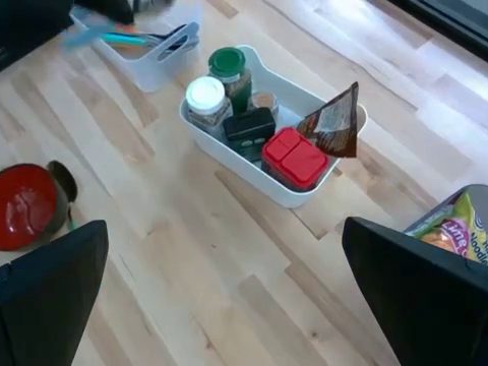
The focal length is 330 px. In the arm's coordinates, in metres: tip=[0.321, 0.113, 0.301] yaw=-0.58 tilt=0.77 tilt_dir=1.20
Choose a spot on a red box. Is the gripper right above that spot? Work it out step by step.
Red box: at (295, 161)
Where the gripper would land: (264, 293)
Error right in the picture ≈ 0.045 m
Error up in the picture ≈ 0.131 m
Picture right, in the arm's axes = (cos(yaw), sin(yaw)) = (cos(-0.58), sin(-0.58)) = (0.836, -0.548)
Picture up, in the arm's axes = (-sin(yaw), cos(yaw)) = (0.548, 0.836)
Move = error right × picture right + error up × picture up = 0.045 × (0.836, -0.548) + 0.131 × (0.548, 0.836) = (0.109, 0.085) m
Goal = tip + move = (0.321, 0.113) + (0.109, 0.085) = (0.430, 0.198) m
Length of the move = √(0.109² + 0.085²) = 0.138 m
Lined up (within 0.02 m)? 0.138 ≥ 0.02, so no
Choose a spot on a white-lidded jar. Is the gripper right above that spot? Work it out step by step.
White-lidded jar: at (204, 97)
Where the gripper would land: (264, 293)
Error right in the picture ≈ -0.049 m
Error up in the picture ≈ 0.205 m
Picture right, in the arm's axes = (cos(yaw), sin(yaw)) = (cos(-0.58), sin(-0.58)) = (0.836, -0.548)
Picture up, in the arm's axes = (-sin(yaw), cos(yaw)) = (0.548, 0.836)
Move = error right × picture right + error up × picture up = -0.049 × (0.836, -0.548) + 0.205 × (0.548, 0.836) = (0.071, 0.198) m
Goal = tip + move = (0.321, 0.113) + (0.071, 0.198) = (0.392, 0.311) m
Length of the move = √(0.071² + 0.198²) = 0.210 m
Lined up (within 0.02 m)? 0.210 ≥ 0.02, so no
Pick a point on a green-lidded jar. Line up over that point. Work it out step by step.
Green-lidded jar: at (227, 63)
Where the gripper would land: (264, 293)
Error right in the picture ≈ -0.022 m
Error up in the picture ≈ 0.250 m
Picture right, in the arm's axes = (cos(yaw), sin(yaw)) = (cos(-0.58), sin(-0.58)) = (0.836, -0.548)
Picture up, in the arm's axes = (-sin(yaw), cos(yaw)) = (0.548, 0.836)
Move = error right × picture right + error up × picture up = -0.022 × (0.836, -0.548) + 0.250 × (0.548, 0.836) = (0.119, 0.221) m
Goal = tip + move = (0.321, 0.113) + (0.119, 0.221) = (0.440, 0.334) m
Length of the move = √(0.119² + 0.221²) = 0.251 m
Lined up before moving (within 0.02 m)? 0.251 ≥ 0.02, so no
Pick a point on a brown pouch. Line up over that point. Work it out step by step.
Brown pouch: at (333, 121)
Where the gripper would land: (264, 293)
Error right in the picture ≈ 0.093 m
Error up in the picture ≈ 0.181 m
Picture right, in the arm's axes = (cos(yaw), sin(yaw)) = (cos(-0.58), sin(-0.58)) = (0.836, -0.548)
Picture up, in the arm's axes = (-sin(yaw), cos(yaw)) = (0.548, 0.836)
Move = error right × picture right + error up × picture up = 0.093 × (0.836, -0.548) + 0.181 × (0.548, 0.836) = (0.177, 0.100) m
Goal = tip + move = (0.321, 0.113) + (0.177, 0.100) = (0.498, 0.213) m
Length of the move = √(0.177² + 0.100²) = 0.203 m
Lined up before moving (within 0.02 m)? 0.203 ≥ 0.02, so no
